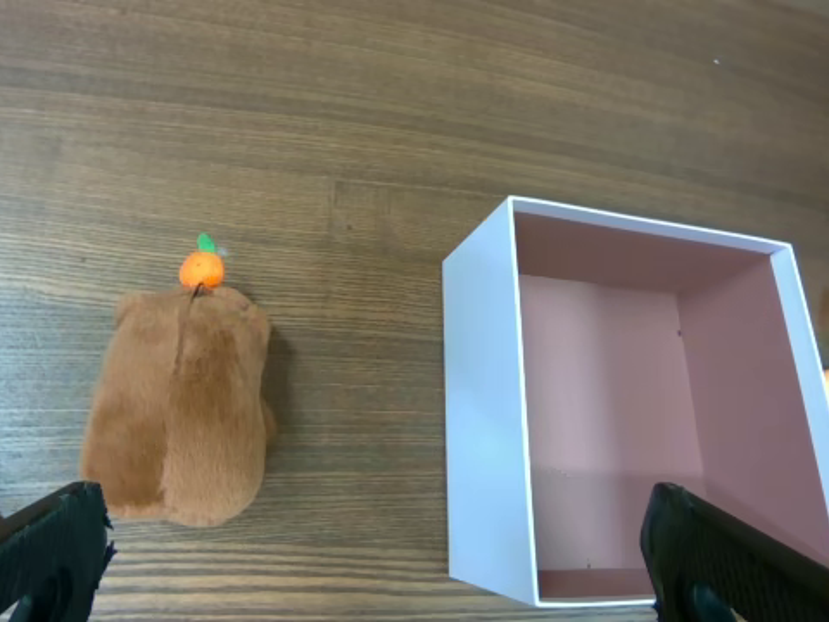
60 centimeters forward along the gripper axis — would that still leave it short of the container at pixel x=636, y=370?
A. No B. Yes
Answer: A.
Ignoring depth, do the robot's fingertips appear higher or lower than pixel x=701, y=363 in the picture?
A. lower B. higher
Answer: A.
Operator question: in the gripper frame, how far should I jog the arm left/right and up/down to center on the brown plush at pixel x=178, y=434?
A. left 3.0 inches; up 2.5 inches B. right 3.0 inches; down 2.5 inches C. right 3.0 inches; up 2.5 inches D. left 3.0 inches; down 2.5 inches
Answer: D.
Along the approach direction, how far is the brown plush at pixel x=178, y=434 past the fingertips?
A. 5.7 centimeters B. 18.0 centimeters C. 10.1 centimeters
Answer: C.
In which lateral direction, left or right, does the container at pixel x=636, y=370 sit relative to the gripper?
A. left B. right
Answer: B.
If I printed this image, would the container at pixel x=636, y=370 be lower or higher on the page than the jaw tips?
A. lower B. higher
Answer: B.
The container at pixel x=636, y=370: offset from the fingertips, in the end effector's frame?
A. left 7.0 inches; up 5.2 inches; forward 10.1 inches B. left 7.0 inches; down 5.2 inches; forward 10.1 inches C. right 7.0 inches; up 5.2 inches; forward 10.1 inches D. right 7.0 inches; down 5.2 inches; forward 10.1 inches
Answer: D.
